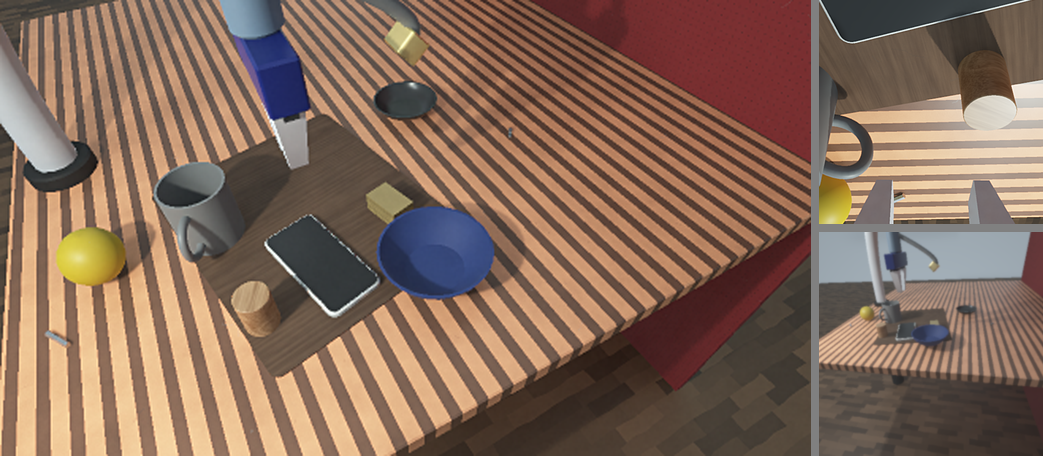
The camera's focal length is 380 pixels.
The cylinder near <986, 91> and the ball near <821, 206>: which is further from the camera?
the ball
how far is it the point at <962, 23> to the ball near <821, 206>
about 21cm
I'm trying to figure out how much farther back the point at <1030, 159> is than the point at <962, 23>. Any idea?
about 13cm
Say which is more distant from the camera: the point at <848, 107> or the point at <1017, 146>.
the point at <1017, 146>
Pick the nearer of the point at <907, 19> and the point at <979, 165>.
the point at <907, 19>
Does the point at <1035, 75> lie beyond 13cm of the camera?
yes
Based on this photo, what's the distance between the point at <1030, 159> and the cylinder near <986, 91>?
about 17cm
